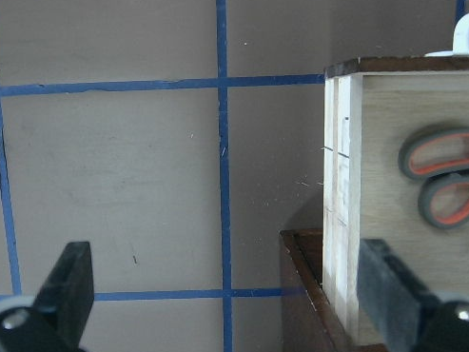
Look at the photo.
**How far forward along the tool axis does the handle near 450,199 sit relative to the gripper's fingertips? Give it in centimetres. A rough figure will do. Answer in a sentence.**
The fingertips would draw level with the handle near 450,199 after a forward move of 19 centimetres.

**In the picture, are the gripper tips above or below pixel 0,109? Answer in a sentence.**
In the picture, the gripper tips are below pixel 0,109.

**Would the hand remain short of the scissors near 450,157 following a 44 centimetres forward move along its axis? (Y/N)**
N

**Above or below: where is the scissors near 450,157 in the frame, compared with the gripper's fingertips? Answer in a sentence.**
The scissors near 450,157 appears above the gripper's fingertips in the frame.

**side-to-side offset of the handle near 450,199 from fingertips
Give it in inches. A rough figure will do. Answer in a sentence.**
The lateral move that lines the hand up with the handle near 450,199 is 7 inches to the right.

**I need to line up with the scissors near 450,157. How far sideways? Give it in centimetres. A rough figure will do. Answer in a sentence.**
To be in line with the scissors near 450,157, the fingertips should slide 18 centimetres to the right.

